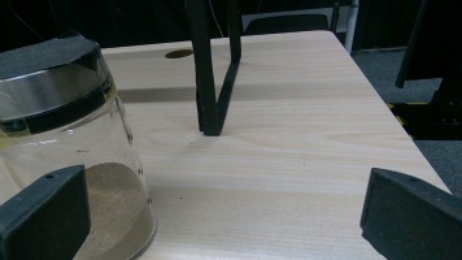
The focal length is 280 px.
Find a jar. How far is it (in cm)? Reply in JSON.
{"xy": [40, 102], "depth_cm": 9.5}
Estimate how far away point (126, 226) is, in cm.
14.1
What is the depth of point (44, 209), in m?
0.07
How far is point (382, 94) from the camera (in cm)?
151.5
